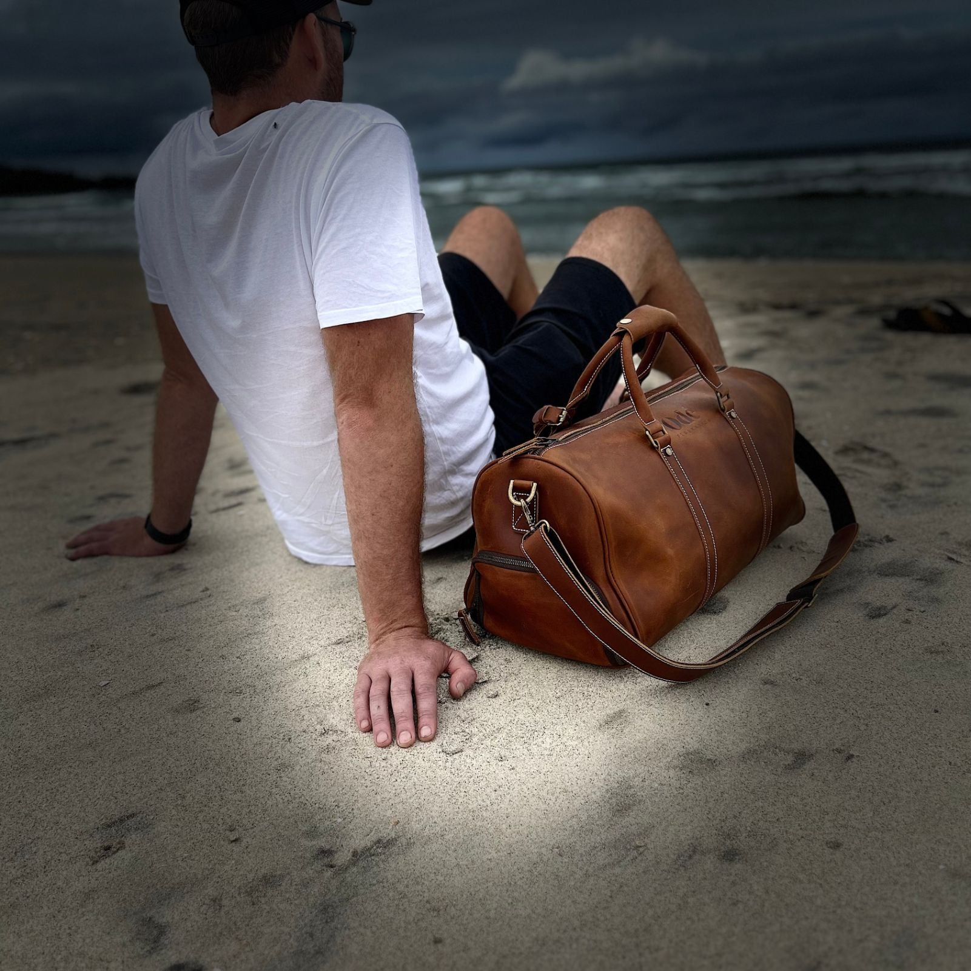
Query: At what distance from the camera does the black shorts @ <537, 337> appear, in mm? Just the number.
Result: 1932
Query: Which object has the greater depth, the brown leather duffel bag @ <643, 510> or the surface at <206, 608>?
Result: surface at <206, 608>
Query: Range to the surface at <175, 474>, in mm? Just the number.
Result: 1932
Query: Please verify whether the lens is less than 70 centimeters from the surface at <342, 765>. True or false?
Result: False.
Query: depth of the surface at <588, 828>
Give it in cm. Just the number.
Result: 133.8
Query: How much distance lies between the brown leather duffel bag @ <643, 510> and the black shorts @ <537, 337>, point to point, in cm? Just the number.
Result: 50.8
